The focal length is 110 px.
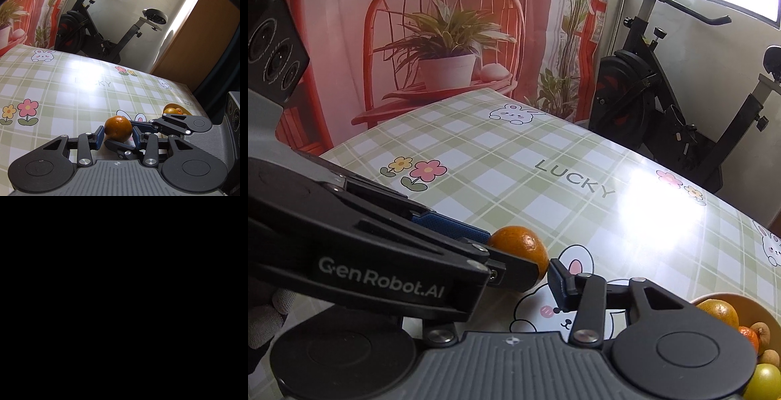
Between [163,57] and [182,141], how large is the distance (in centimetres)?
59.2

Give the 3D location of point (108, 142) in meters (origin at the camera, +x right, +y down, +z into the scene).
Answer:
(-0.012, 0.054, 0.142)

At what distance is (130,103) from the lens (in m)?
0.262

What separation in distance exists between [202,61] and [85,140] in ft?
2.347

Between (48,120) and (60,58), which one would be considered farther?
(60,58)

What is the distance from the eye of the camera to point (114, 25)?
101.2 cm

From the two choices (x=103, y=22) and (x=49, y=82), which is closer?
(x=49, y=82)

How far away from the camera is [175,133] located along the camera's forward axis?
0.435 feet

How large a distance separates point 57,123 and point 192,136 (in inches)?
7.53

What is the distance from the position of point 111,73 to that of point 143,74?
152mm

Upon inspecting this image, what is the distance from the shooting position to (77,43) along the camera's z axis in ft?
2.972

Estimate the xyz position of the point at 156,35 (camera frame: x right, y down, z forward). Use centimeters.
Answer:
(42.0, -70.9, 101.1)

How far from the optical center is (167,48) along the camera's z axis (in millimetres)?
531

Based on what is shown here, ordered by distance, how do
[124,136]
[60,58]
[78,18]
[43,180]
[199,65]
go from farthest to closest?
[78,18] → [199,65] → [60,58] → [124,136] → [43,180]

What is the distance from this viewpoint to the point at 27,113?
13.8 centimetres

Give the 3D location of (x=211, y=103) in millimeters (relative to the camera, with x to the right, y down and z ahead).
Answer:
(572, 13, 509)

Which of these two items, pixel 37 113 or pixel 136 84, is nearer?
pixel 37 113

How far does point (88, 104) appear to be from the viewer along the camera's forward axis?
0.208 metres

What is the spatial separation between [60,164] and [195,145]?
13.4 centimetres

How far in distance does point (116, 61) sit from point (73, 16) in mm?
607

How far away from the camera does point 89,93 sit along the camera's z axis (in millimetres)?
229

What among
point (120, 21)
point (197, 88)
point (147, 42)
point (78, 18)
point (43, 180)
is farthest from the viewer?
point (147, 42)

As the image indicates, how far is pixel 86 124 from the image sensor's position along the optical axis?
179 millimetres
